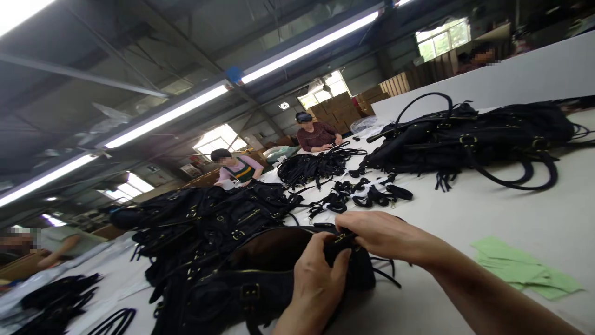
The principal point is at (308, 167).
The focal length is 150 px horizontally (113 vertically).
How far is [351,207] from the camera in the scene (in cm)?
55.5

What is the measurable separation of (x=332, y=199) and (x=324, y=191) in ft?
0.54

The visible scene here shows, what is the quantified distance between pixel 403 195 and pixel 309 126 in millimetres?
1426

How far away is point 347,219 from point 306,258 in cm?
10.0

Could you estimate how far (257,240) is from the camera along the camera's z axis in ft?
1.06

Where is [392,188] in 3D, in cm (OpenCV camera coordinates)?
(31.0, 10.4, 53.5)

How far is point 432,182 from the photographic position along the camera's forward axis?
520 millimetres

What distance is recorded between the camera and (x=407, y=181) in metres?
0.57

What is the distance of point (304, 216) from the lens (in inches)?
25.17

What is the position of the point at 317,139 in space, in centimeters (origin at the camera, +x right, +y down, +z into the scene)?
(11.2, -44.7, 178.6)

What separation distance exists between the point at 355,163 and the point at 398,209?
0.55 m

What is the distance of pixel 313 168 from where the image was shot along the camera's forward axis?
1.04m

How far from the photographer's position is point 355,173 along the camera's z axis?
801 millimetres

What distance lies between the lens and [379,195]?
533 mm

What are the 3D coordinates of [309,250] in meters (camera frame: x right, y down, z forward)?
(0.002, 0.176, 0.232)

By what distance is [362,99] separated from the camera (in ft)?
14.92
